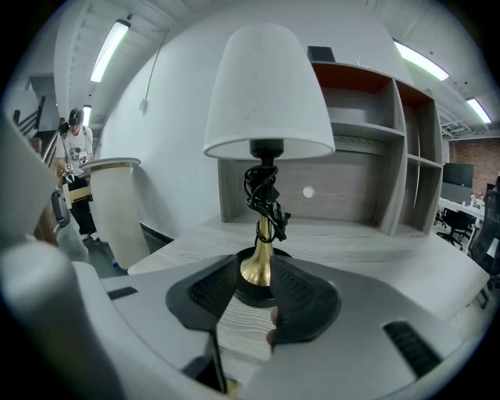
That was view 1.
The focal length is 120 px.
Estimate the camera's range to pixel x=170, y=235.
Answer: 32.8 inches
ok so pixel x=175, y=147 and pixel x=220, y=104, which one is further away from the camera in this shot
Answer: Pixel x=175, y=147
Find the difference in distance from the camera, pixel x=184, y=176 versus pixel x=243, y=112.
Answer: 22.1 inches
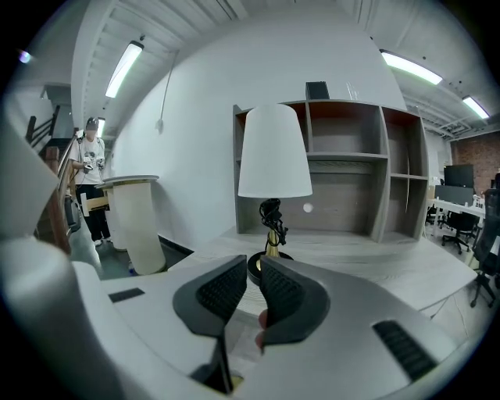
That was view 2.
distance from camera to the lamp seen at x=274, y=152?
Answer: 6.9 inches
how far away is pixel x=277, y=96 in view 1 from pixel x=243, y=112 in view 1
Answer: 1.2 inches
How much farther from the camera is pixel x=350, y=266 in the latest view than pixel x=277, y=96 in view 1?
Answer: 6.8 inches
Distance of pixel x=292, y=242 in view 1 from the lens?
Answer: 11.7 inches
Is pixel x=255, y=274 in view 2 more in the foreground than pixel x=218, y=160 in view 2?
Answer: Yes
